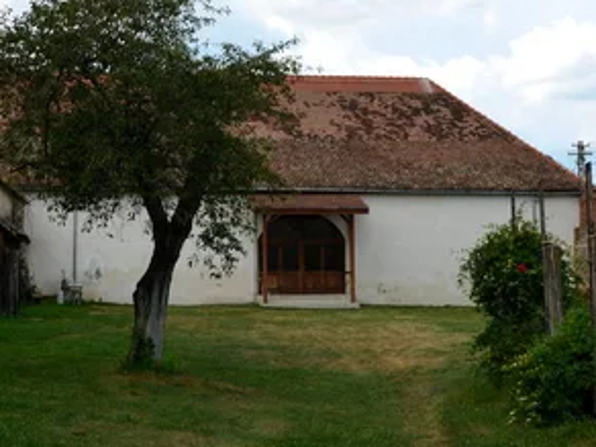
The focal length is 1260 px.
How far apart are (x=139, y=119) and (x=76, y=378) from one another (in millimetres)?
3527

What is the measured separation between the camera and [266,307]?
39.0 metres

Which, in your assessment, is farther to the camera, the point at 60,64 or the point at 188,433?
the point at 60,64

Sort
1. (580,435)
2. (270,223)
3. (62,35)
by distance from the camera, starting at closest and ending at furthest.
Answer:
(580,435) → (62,35) → (270,223)

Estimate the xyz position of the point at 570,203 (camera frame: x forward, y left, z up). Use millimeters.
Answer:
(42204, -9037, 684)

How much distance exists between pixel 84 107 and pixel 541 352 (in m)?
6.86

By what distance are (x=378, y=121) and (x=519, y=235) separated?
87.2ft

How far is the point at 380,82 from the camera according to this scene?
46.9m

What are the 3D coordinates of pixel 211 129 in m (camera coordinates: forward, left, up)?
(16.63, 1.15, 1.24)

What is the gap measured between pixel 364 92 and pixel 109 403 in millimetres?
32324

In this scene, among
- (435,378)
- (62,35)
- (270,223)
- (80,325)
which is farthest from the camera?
(270,223)

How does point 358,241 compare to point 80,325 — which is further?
point 358,241

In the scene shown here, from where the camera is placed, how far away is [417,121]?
4443cm

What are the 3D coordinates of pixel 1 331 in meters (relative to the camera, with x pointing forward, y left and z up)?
(24.46, 5.79, -2.11)

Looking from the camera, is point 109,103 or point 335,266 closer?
point 109,103

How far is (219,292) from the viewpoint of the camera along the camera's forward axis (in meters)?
40.8

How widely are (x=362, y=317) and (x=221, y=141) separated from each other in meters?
17.7

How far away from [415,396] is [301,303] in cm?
2324

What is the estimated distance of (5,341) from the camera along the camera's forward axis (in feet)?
73.2

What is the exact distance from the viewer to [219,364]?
20.5 m

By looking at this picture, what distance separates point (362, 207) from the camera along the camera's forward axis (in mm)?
39780

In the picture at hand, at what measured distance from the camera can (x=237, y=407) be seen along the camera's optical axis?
1570 cm

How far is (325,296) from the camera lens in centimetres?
4135
